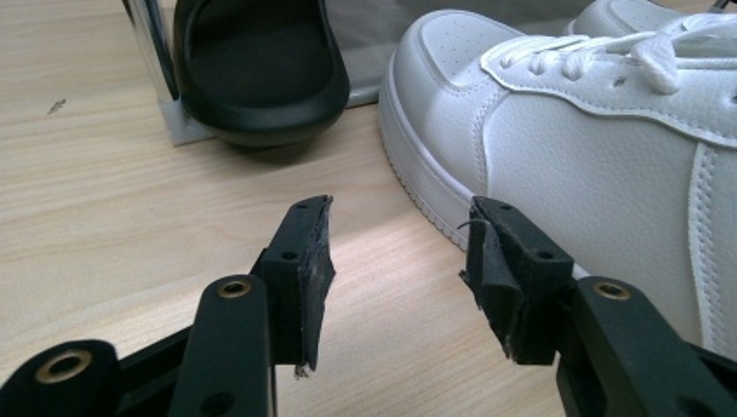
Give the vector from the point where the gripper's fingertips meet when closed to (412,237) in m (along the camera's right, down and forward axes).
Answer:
(0.011, 0.007, 0.067)

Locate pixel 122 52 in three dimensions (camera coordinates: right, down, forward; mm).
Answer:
(-180, -114, 275)

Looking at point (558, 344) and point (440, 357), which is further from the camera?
point (440, 357)

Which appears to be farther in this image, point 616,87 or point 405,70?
point 405,70

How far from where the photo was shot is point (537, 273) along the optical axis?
73 millimetres

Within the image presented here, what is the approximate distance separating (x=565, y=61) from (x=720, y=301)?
0.09 meters

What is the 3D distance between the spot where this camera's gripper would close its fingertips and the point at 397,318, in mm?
55

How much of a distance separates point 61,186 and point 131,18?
3.55 inches

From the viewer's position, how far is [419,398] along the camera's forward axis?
0.13 metres

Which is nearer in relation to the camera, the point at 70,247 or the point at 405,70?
the point at 70,247

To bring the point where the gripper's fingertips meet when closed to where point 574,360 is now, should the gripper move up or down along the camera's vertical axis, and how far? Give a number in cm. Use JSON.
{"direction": "down", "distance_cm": 2.2}

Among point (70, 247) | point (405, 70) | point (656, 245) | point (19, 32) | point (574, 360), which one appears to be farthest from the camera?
point (19, 32)

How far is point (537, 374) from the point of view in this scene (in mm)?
140

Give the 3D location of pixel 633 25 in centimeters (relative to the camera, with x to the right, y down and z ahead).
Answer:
(16.2, -11.1, 22.6)

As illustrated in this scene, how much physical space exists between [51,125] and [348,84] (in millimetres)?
174

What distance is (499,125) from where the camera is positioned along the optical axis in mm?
149

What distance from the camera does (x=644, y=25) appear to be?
0.23 meters

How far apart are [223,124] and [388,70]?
99mm

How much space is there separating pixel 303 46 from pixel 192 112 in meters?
0.08

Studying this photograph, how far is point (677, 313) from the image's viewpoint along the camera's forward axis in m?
0.11

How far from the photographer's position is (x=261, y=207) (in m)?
0.18

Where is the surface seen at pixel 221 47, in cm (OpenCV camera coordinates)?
(-8.4, -9.3, 21.7)

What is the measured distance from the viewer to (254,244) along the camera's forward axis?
0.559 feet

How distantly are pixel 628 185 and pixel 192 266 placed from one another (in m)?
0.16

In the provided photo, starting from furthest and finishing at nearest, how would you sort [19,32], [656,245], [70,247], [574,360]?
[19,32], [70,247], [656,245], [574,360]

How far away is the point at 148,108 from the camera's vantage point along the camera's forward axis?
0.23 metres

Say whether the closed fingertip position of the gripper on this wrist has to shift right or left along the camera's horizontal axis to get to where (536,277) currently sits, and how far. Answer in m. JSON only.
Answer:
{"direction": "right", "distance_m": 0.023}
